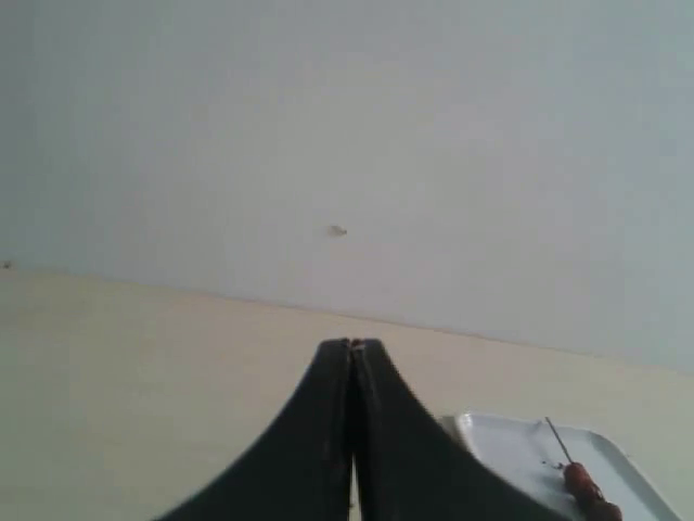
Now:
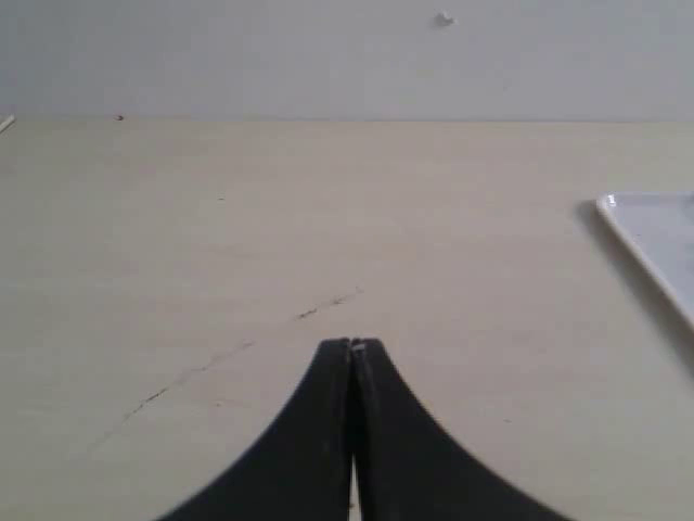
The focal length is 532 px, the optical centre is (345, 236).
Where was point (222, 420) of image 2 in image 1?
out of view
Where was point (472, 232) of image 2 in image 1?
hidden
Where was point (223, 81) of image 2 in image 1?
[127, 247]
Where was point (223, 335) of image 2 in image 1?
out of view
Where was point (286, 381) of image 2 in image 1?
out of view
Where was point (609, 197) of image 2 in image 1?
[466, 415]
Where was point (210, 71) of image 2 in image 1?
[117, 236]
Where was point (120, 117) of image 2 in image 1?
[6, 265]
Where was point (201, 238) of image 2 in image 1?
[62, 417]
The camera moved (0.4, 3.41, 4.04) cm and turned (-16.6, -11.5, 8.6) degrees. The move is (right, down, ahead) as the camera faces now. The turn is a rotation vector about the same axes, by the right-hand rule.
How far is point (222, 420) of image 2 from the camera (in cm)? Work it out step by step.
In image 1: out of view, so can't triangulate
Estimated depth: about 30.7 cm
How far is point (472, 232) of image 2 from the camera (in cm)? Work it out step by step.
In image 1: hidden, so can't triangulate
Estimated depth: about 47.2 cm
